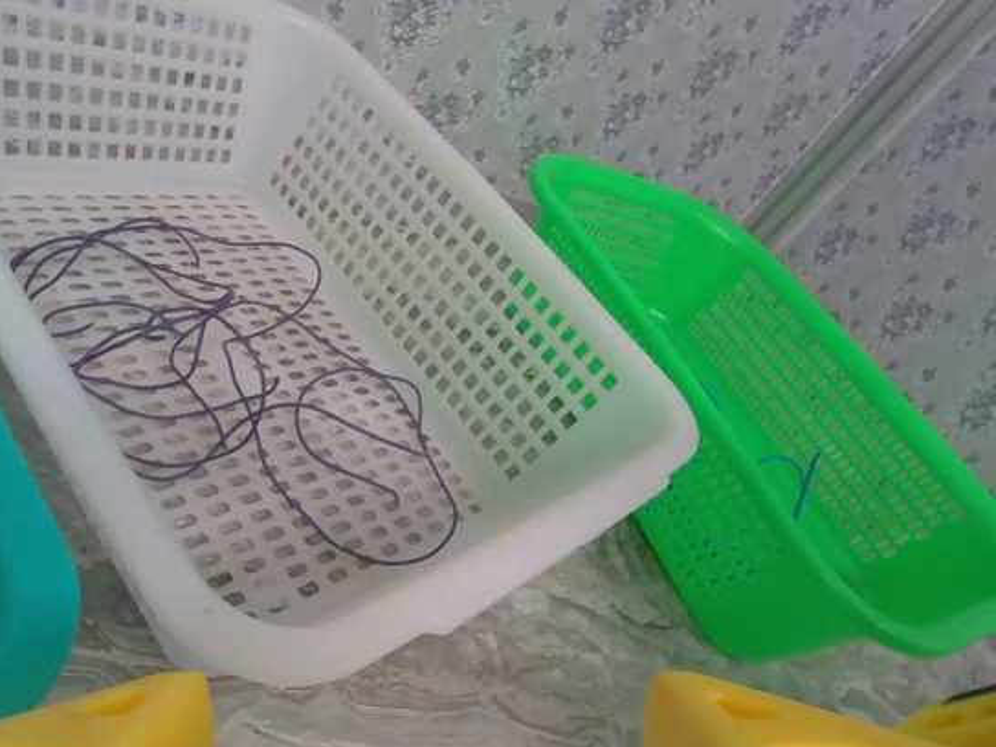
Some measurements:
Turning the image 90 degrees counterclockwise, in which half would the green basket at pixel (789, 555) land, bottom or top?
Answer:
Top.
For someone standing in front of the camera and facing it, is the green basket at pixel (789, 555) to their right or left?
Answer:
Left.
